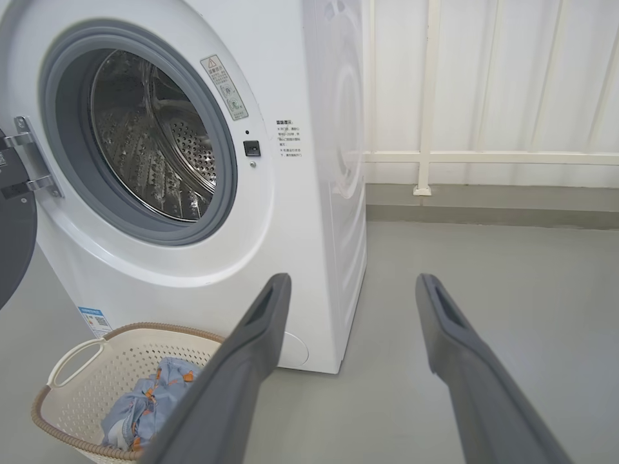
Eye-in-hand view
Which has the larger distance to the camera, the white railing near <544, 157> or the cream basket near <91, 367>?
white railing
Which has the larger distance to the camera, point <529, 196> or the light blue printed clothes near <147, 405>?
point <529, 196>
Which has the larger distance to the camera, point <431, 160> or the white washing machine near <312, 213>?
point <431, 160>
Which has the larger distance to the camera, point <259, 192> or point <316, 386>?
point <316, 386>
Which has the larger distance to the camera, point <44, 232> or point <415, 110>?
point <415, 110>
